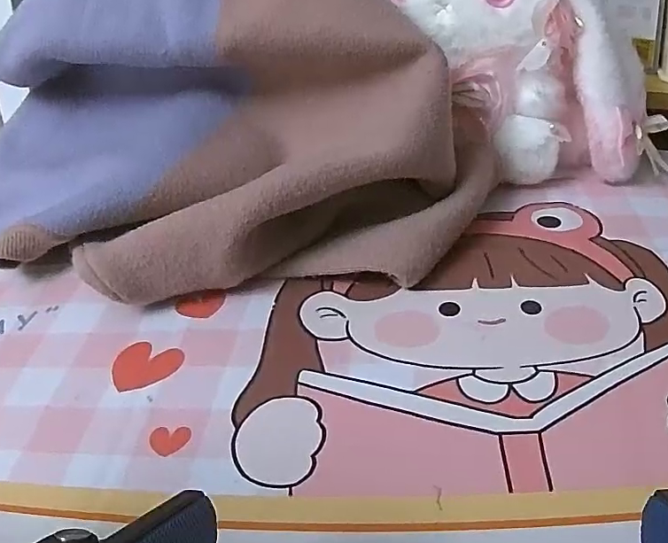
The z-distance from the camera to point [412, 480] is 21.0 centimeters.
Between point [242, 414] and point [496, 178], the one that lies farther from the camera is point [496, 178].
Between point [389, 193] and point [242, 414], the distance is 15.1 centimeters.
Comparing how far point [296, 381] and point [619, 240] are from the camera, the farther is point [619, 240].
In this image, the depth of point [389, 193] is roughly 34.6 centimeters.
